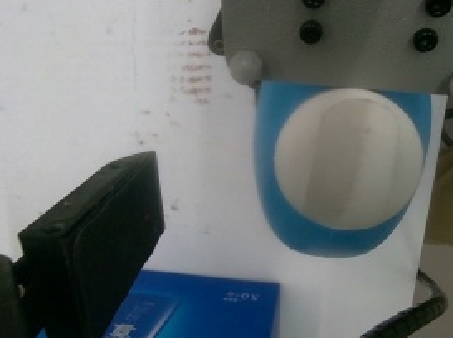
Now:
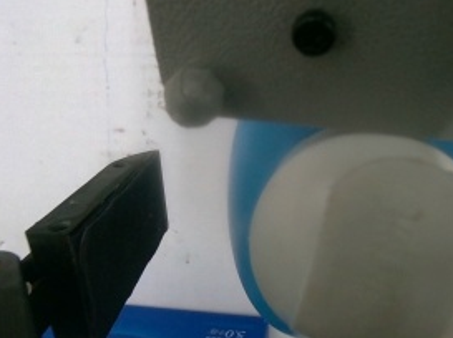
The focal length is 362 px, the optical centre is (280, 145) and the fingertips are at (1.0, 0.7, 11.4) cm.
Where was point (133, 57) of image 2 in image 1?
[158, 45]
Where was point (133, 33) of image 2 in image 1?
[158, 24]
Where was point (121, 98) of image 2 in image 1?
[148, 83]
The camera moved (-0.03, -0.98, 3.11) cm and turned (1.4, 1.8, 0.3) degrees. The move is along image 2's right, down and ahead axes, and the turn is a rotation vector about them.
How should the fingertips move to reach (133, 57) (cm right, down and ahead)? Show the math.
Match in image 1: (158, 45)
Lens distortion: small
Without the rotation = (158, 45) rotated by (-1.4, -1.8, -0.3) degrees = (146, 54)
Shift in x = 146 - 133 = 13 px
Pixels from centre = 146 - 280 = -134 px
Depth = (focal length · move right - pixels from centre · move ahead) / shift = (362 · (-0.03) - (-134) · 3.11) / 13 = (-10.86 - (-416.74)) / 13 = 405.88 / 13 = 31.2 cm
Right of the camera ≈ -12.8 cm
Down from the camera ≈ -7.7 cm
Offset = (right, down, depth) - fingertips = (-12.8, -7.7, 31.2) - (1.0, 0.7, 11.4) = (-13.8, -8.4, 19.8) cm
Between the fingers? no
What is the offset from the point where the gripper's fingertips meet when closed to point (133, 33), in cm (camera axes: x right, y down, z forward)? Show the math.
Match in image 1: (158, 24)
Lens distortion: small
Without the rotation = (158, 24) rotated by (-1.4, -1.8, -0.3) degrees = (146, 33)
Shift in x = 146 - 133 = 13 px
Pixels from centre = 146 - 280 = -134 px
Depth = (focal length · move right - pixels from centre · move ahead) / shift = (362 · (-0.03) - (-134) · 3.11) / 13 = (-10.86 - (-416.74)) / 13 = 405.88 / 13 = 31.2 cm
Right of the camera = (x - centre x) · depth / focal length = (133 - 280) · 31.2 / 362 = -12.7 cm
Down from the camera = (y - centre y) · depth / focal length = (33 - 145) · 31.2 / 362 = -9.7 cm
Offset = (right, down, depth) - fingertips = (-12.7, -9.7, 31.2) - (1.0, 0.7, 11.4) = (-13.7, -10.4, 19.8) cm
Between the fingers? no
